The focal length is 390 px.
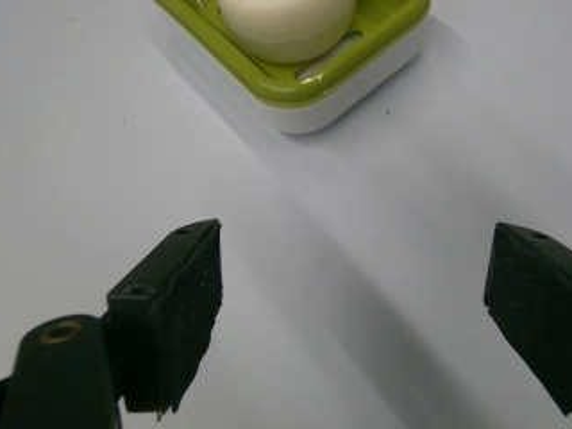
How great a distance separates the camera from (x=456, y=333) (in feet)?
0.455

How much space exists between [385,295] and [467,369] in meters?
0.038

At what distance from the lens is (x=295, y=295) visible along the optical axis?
158 millimetres

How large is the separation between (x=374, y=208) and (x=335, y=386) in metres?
0.073

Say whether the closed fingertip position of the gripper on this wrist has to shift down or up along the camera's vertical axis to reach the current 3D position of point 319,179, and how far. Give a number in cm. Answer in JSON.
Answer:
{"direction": "up", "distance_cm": 2.4}

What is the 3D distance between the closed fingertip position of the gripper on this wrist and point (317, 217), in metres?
0.057

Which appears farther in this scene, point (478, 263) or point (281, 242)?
point (281, 242)

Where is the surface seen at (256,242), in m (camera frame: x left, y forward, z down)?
(0.013, 0.170, 0.012)

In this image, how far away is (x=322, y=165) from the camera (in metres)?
0.177

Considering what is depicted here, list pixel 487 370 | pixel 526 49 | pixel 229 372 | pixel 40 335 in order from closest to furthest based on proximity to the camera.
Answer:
1. pixel 40 335
2. pixel 487 370
3. pixel 229 372
4. pixel 526 49

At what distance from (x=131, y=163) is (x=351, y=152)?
11.1 centimetres

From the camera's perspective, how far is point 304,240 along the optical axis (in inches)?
6.51

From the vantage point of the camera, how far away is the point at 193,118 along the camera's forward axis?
0.203m

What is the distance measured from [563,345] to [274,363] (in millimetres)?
105

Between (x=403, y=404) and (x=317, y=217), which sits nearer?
(x=403, y=404)

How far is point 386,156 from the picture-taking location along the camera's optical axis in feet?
0.563

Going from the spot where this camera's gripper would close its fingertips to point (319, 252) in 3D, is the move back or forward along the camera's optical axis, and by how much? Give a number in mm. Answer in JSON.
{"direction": "forward", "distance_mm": 51}

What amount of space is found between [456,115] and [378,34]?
5.2 centimetres

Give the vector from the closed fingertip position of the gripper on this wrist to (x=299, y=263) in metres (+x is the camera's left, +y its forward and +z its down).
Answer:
(0.012, 0.051, 0.012)

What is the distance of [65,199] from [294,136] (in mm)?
119

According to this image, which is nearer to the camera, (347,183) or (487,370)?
(487,370)

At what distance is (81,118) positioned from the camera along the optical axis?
22.1 centimetres

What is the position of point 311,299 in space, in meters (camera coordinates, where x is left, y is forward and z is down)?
(-0.011, 0.156, 0.034)

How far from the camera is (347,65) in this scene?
15.6 cm

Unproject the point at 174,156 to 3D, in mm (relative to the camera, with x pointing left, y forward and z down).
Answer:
(55, 197, -29)

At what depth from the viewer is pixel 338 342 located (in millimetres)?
147

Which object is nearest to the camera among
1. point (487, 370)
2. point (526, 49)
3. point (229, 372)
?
point (487, 370)
